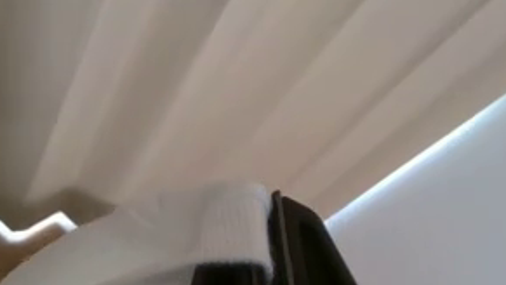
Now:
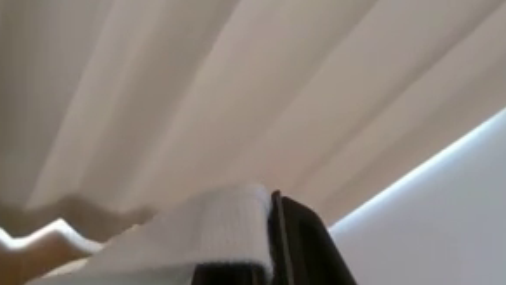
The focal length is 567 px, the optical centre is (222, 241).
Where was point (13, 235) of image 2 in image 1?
[12, 228]
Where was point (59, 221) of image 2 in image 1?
[59, 214]
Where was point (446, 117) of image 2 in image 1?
[442, 107]
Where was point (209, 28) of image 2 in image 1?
[204, 18]
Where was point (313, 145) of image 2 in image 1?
[311, 136]
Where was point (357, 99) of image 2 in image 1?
[353, 89]
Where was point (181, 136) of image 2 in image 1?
[178, 127]
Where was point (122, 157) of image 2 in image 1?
[120, 149]
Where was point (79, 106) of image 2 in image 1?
[76, 98]
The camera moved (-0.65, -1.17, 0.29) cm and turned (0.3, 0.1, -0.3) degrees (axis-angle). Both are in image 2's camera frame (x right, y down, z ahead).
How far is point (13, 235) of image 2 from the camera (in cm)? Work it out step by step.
In image 1: (12, 228)
Lens distortion: small
Without the rotation = (12, 228) rotated by (-0.3, -0.1, 0.3) degrees = (11, 230)
Disparity in y = 230 - 235 = -5 px, too small to triangulate
Estimated depth ≈ 127.8 cm
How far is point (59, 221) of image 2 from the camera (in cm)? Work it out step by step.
In image 1: (59, 214)
Lens distortion: small
Without the rotation = (59, 214) rotated by (-0.3, -0.1, 0.3) degrees = (58, 216)
Disparity in y = 216 - 221 = -5 px, too small to triangulate
Estimated depth ≈ 130.7 cm
